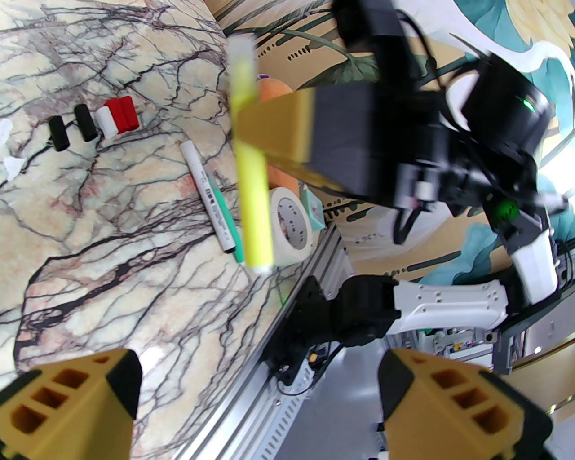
To make the yellow marker at (250,158) as far from the camera as the white marker at (188,149), which way would the yellow marker at (250,158) need to move, toward the camera or away from the camera? Format: JSON
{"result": "away from the camera"}
Suppose the image is mirrored so that its left and right trade places. Is the white marker at (188,149) then on the left or right side? Format: JSON
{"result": "right"}
